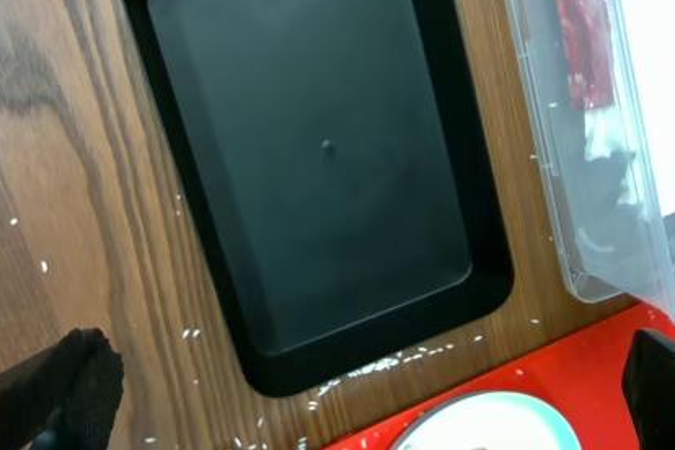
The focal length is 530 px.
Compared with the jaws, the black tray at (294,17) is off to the left.
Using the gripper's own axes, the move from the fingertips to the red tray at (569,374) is 160 mm right, 263 mm down and 240 mm forward.
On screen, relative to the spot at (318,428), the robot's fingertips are higher.
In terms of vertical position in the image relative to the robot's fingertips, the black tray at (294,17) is further up.
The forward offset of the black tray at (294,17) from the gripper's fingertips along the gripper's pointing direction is 277 mm.
